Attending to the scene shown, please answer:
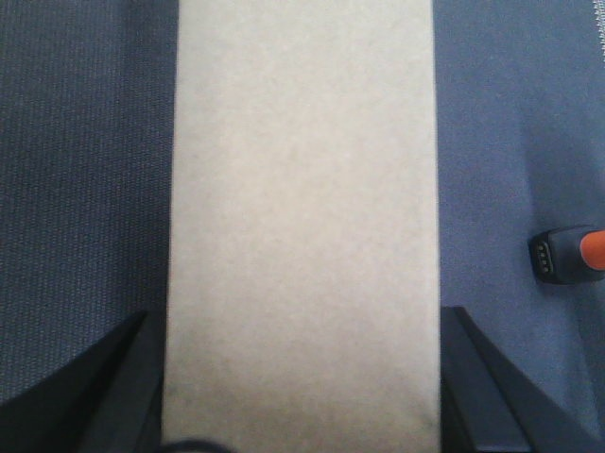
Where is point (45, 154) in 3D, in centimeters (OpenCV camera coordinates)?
(-13.2, -2.8, 24.7)

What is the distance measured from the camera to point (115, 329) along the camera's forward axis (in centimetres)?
9.4

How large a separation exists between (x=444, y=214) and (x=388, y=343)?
30.3cm

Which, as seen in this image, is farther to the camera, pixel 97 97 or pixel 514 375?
pixel 97 97

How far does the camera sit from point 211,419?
7.6cm

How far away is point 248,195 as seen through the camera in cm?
8.2

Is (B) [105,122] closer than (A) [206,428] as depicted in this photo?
No

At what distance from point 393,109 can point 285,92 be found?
0.020 metres

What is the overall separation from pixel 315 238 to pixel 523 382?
1.63 inches

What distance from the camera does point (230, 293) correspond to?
7.9 centimetres

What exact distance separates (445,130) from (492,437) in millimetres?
358

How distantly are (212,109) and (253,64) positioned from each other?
1.2 centimetres

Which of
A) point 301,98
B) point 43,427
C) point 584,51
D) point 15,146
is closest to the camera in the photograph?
point 43,427

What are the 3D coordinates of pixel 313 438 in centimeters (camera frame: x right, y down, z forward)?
(0.3, 3.7, 7.5)

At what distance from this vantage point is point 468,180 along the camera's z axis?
0.394m

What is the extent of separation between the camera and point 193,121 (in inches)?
3.36

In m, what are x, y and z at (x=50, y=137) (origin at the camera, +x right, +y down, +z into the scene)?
(-0.131, -0.038, 0.250)

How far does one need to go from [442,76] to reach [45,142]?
0.306 m

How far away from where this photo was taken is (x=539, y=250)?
408 mm

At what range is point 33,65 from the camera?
0.255 m

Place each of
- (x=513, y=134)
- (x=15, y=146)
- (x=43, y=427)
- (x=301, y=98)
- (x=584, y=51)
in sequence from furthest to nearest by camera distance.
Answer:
(x=584, y=51) → (x=513, y=134) → (x=15, y=146) → (x=301, y=98) → (x=43, y=427)

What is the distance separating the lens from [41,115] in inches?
9.86
